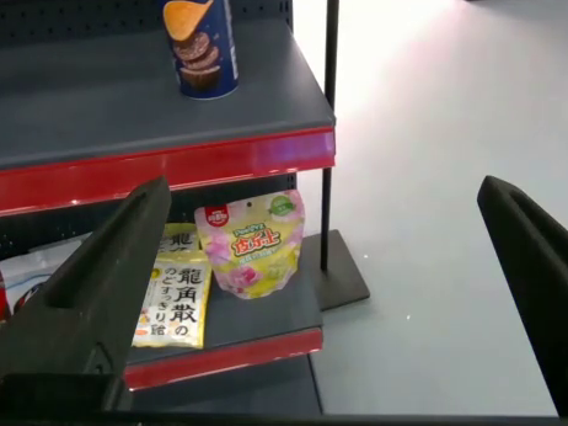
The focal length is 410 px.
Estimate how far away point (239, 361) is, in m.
0.708
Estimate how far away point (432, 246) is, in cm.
151.9
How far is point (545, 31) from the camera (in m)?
2.689
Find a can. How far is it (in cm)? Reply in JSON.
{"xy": [201, 60], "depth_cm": 40.6}
